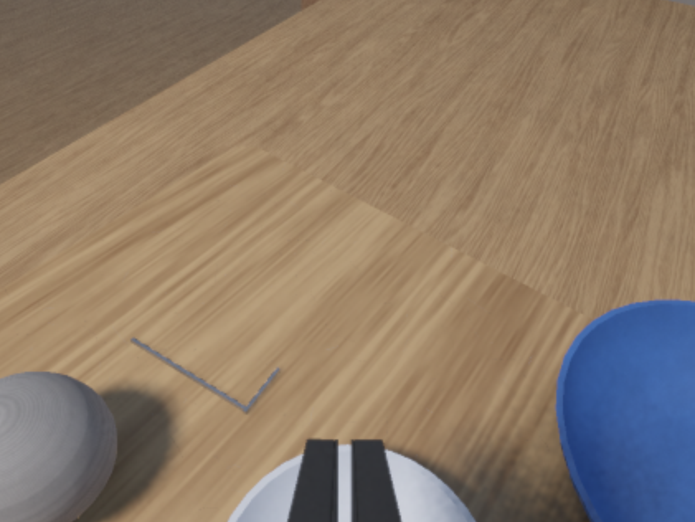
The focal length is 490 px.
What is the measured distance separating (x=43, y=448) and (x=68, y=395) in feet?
0.075

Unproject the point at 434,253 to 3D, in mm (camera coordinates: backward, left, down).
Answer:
(-341, -61, -5)

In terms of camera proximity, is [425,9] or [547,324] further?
[425,9]

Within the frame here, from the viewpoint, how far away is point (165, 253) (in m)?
0.327

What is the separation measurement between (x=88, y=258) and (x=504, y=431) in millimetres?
275

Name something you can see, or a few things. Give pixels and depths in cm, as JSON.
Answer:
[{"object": "bowl", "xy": [669, 440], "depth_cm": 25.3}, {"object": "ball", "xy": [20, 458], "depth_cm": 17.2}, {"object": "hex key", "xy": [205, 384], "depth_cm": 26.0}]

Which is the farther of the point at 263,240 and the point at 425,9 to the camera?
the point at 425,9

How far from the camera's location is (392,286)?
12.54 inches

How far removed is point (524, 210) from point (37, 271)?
343 millimetres

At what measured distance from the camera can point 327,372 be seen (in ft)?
0.894

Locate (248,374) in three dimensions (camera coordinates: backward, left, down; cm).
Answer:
(-26.9, 5.4, 6.2)

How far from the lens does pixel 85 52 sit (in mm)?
2198

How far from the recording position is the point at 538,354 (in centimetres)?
28.9

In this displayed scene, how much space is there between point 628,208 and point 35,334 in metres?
0.421

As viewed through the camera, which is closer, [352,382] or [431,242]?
[352,382]

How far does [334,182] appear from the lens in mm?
390

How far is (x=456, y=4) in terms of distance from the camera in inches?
26.27

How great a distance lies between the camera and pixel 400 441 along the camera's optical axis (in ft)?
0.813
